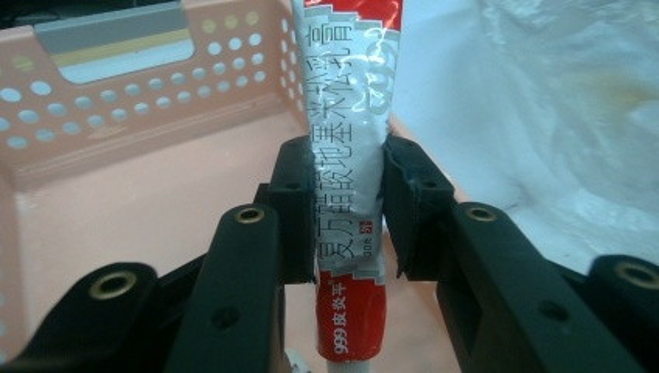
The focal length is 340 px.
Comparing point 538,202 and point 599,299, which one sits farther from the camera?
point 538,202

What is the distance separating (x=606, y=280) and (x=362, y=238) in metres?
0.057

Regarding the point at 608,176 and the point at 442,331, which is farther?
the point at 608,176

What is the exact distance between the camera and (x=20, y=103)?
0.654ft

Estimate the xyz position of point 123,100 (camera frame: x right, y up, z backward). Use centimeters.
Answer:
(-13.9, 5.9, -22.6)

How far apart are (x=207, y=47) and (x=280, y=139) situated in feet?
0.262

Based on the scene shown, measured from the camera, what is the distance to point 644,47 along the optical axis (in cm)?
37.0

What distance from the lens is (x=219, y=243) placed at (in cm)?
6.7

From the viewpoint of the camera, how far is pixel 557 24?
1.249 feet

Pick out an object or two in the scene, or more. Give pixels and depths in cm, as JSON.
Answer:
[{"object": "tube", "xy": [352, 140], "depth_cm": 9.1}]

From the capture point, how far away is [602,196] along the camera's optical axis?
0.827ft

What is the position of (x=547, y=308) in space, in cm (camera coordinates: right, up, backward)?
(3.4, -1.9, -5.2)

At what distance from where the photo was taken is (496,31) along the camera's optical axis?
35.8 cm

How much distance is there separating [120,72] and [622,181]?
14.65 inches

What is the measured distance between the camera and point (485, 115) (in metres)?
0.289

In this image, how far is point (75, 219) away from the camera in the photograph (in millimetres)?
210

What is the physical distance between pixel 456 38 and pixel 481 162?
0.162 meters

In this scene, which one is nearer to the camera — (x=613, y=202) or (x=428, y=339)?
(x=428, y=339)
